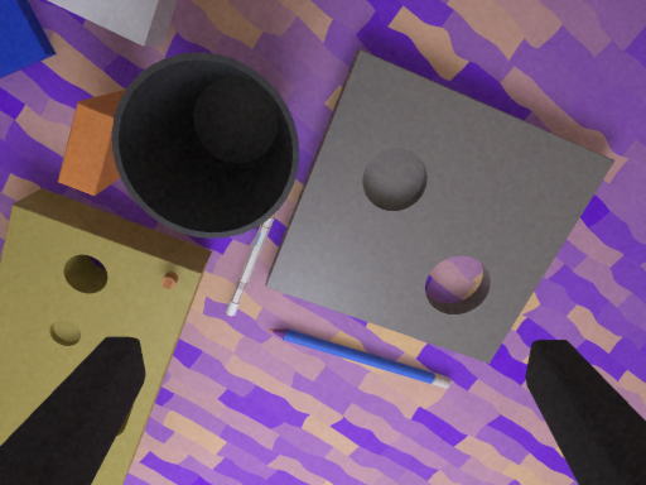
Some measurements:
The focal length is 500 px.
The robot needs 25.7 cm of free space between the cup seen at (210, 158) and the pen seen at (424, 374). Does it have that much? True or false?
False

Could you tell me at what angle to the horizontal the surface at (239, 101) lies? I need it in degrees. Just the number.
0

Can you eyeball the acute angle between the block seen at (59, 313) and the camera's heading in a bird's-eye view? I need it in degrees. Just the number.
26

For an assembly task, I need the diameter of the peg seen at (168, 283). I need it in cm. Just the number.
0.9

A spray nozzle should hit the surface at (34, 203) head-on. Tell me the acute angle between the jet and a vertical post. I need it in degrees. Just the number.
90

